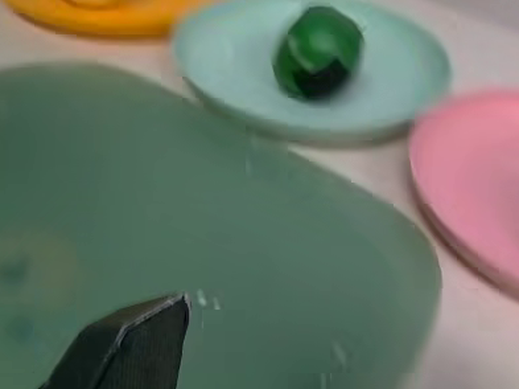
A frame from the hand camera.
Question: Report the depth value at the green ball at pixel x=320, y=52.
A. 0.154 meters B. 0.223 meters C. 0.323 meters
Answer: C

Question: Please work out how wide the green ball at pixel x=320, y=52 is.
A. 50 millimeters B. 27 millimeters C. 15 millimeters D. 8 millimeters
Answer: A

